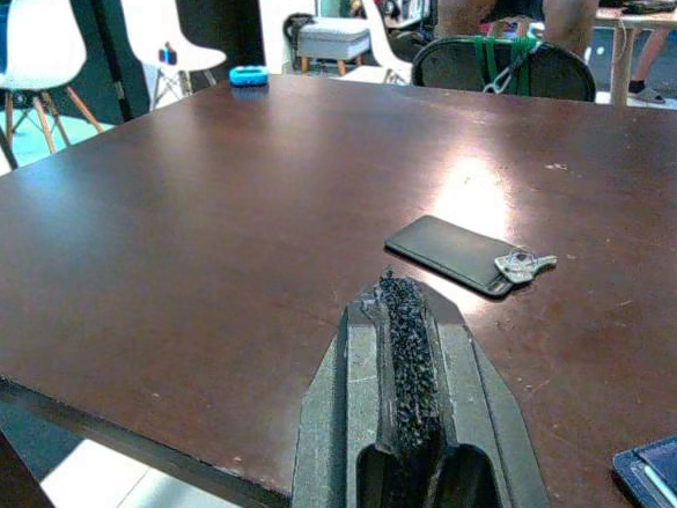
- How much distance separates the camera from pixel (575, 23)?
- 104.9 centimeters
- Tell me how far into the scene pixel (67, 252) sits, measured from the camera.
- 38.6 centimeters
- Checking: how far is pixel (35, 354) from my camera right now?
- 29.0 centimeters
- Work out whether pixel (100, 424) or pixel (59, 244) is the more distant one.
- pixel (59, 244)
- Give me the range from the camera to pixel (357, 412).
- 7.1 centimeters
